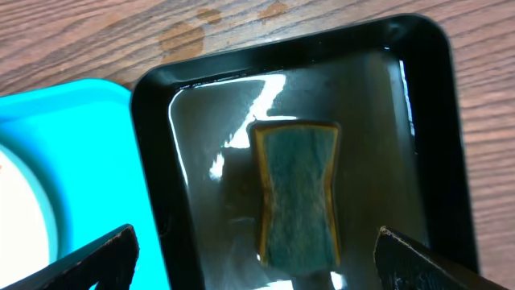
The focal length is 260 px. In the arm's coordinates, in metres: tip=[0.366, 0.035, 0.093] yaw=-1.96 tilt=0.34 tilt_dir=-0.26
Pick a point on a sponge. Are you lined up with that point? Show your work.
Sponge: at (296, 193)
Where the gripper would land: (261, 184)
Gap right in the picture: about 0.023 m
Gap up in the picture: about -0.004 m
Picture right, in the arm's axes = (cos(yaw), sin(yaw)) = (cos(-1.96), sin(-1.96)) = (-0.379, -0.925)
Picture up, in the arm's axes = (-sin(yaw), cos(yaw)) = (0.925, -0.379)
Move = gap right * picture right + gap up * picture up = 0.023 * (-0.379, -0.925) + (-0.004) * (0.925, -0.379) = (-0.012, -0.020) m
Target = tip + move = (0.366, 0.035) + (-0.012, -0.020) = (0.354, 0.015) m
Distance to move = sqrt((-0.012)^2 + (-0.020)^2) = 0.023 m
Lined up (within 0.02 m)? 0.023 >= 0.02, so no
